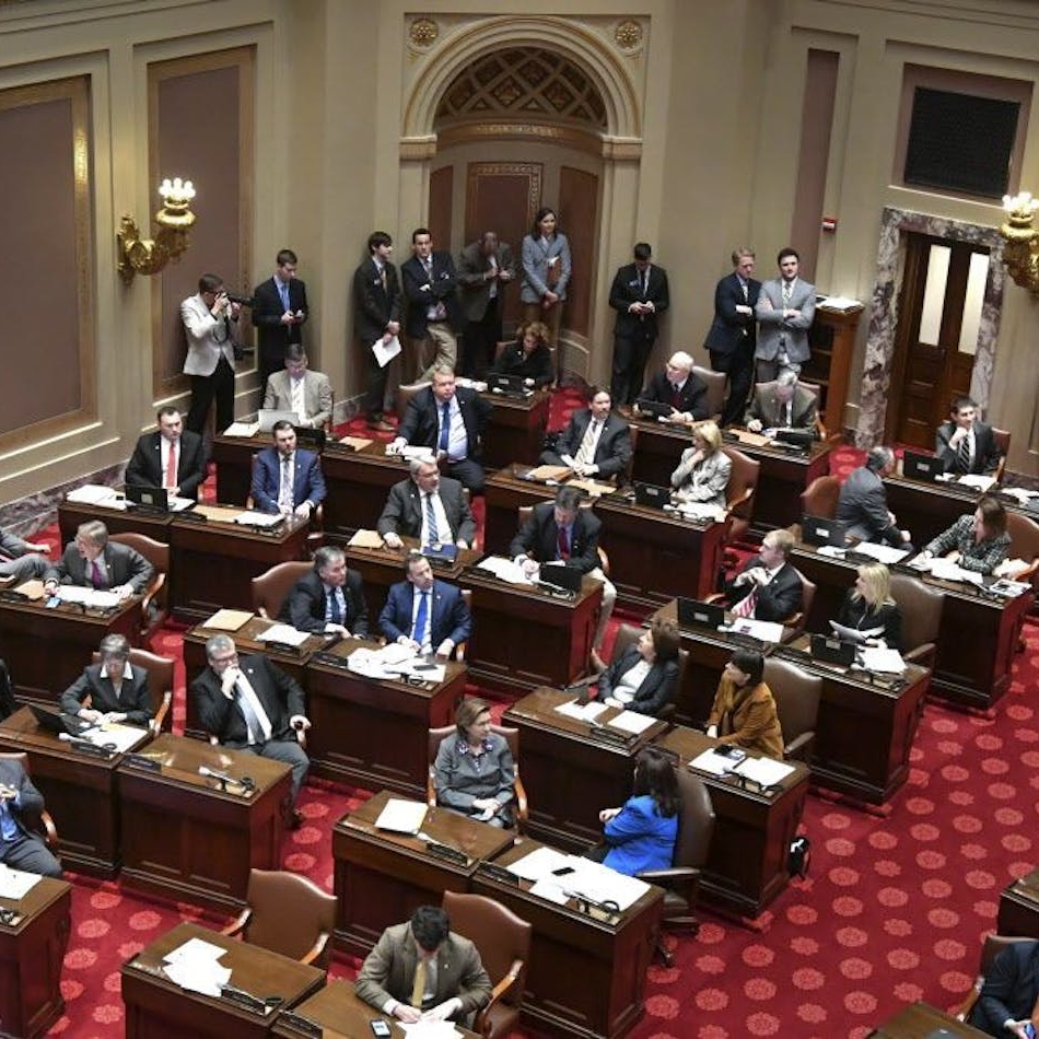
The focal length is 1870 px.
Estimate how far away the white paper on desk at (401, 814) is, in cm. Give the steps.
Opposite edges: (379, 812), (423, 820)
Real span ≈ 21.3 cm
Span in pixels = √((423 − 379)² + (820 − 812)²) = 45 px
Distance = focal length × real span / span in pixels = 1870 × 21.3 / 45 = 885.1 cm
